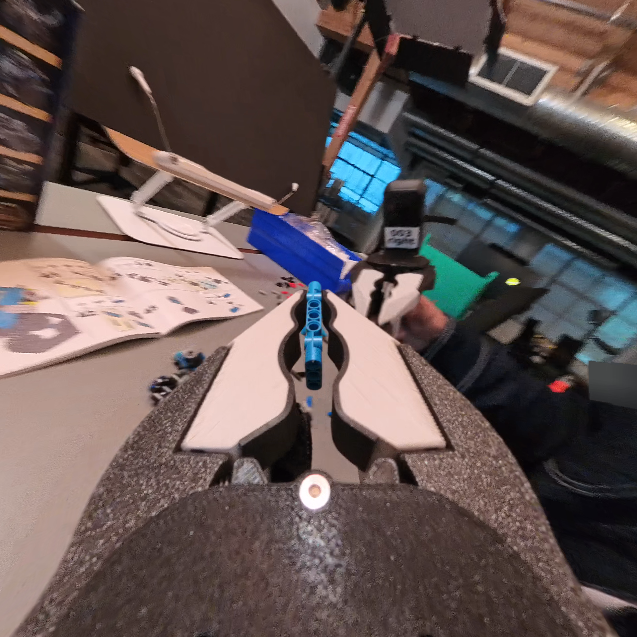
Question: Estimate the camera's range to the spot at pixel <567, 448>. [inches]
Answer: 13.2 in.

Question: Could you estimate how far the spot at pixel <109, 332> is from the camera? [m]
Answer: The spot at pixel <109, 332> sits about 0.231 m away.

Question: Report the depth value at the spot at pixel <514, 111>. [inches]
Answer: It's about 112.0 in away.

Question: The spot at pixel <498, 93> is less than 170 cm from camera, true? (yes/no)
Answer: No

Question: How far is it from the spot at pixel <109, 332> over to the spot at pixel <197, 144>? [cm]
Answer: 30.5 cm

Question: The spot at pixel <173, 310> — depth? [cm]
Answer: Somewhere near 29.7 cm.

